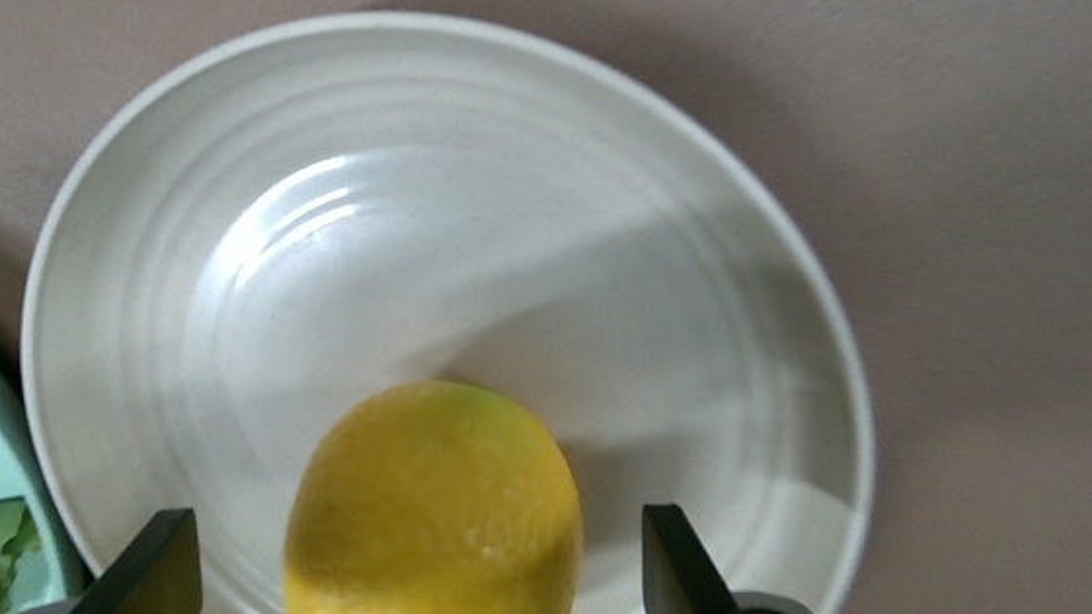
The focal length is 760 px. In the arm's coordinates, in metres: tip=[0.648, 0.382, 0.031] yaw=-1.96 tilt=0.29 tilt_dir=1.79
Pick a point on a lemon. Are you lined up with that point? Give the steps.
Lemon: pixel (431, 542)
Where the gripper would land: (423, 517)
Offset right in the image ≈ 0.008 m
Offset up in the image ≈ 0.011 m, ignoring height (the point only appears below the landing spot because of the viewpoint)
Image right, in the arm's axes = (cos(yaw), sin(yaw)) = (cos(-1.96), sin(-1.96)) = (-0.379, -0.925)
Image up, in the arm's axes = (-sin(yaw), cos(yaw)) = (0.925, -0.379)
Move = offset right * image right + offset up * image up = 0.008 * (-0.379, -0.925) + 0.011 * (0.925, -0.379) = (0.007, -0.012) m
Goal = tip + move = (0.648, 0.382) + (0.007, -0.012) = (0.655, 0.370) m
Length of the move = sqrt(0.007^2 + (-0.012)^2) = 0.014 m
Lined up (within 0.02 m)? 0.014 < 0.02, so yes
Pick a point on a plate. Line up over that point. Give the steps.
Plate: pixel (428, 211)
Where the gripper would land: (423, 517)
Offset right in the image ≈ -0.002 m
Offset up in the image ≈ 0.064 m
Image right, in the arm's axes = (cos(yaw), sin(yaw)) = (cos(-1.96), sin(-1.96)) = (-0.379, -0.925)
Image up, in the arm's axes = (-sin(yaw), cos(yaw)) = (0.925, -0.379)
Move = offset right * image right + offset up * image up = -0.002 * (-0.379, -0.925) + 0.064 * (0.925, -0.379) = (0.060, -0.022) m
Goal = tip + move = (0.648, 0.382) + (0.060, -0.022) = (0.708, 0.360) m
Length of the move = sqrt(0.060^2 + (-0.022)^2) = 0.064 m
Lined up before moving (within 0.02 m)? 0.064 >= 0.02, so no
